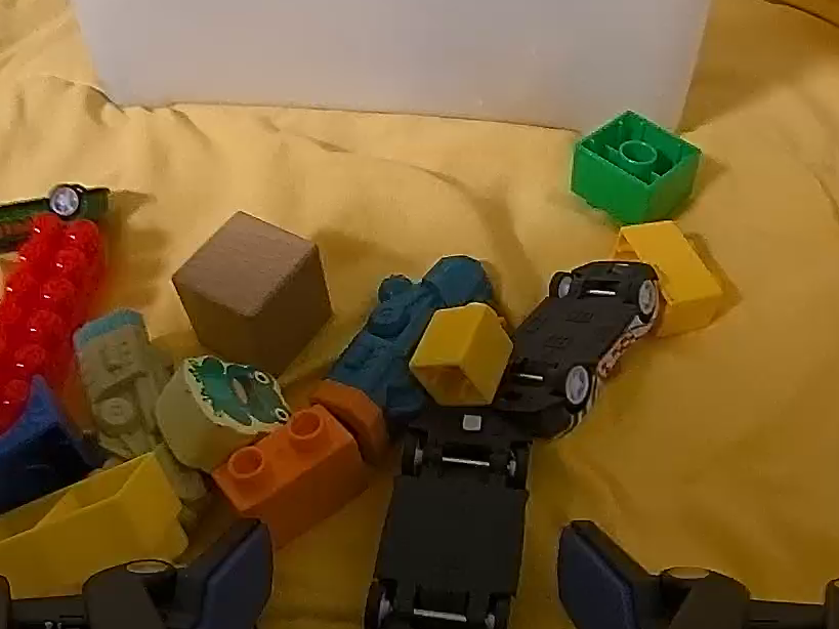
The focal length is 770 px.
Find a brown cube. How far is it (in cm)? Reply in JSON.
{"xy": [253, 289], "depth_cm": 19.5}
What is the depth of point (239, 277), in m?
0.20
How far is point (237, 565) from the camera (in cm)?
11.0
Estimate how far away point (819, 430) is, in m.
0.19
